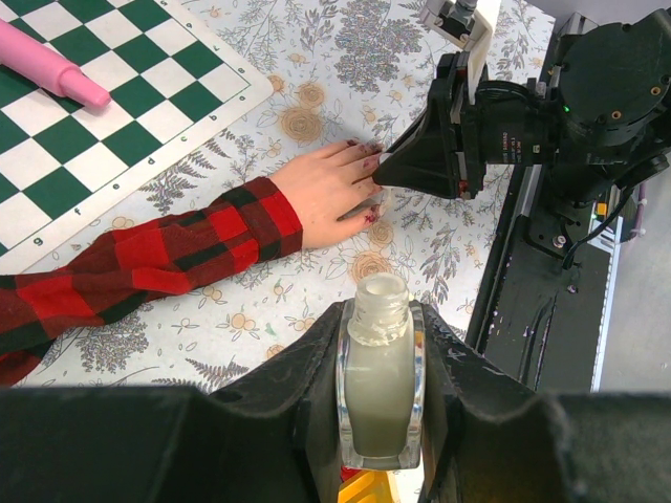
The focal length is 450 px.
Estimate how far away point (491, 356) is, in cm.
43.5
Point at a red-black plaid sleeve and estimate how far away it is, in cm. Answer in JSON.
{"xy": [150, 261], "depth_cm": 33.1}
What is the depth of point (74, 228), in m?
0.37
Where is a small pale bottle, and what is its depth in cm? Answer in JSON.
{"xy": [382, 324], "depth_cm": 10.5}
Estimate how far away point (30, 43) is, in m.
0.39
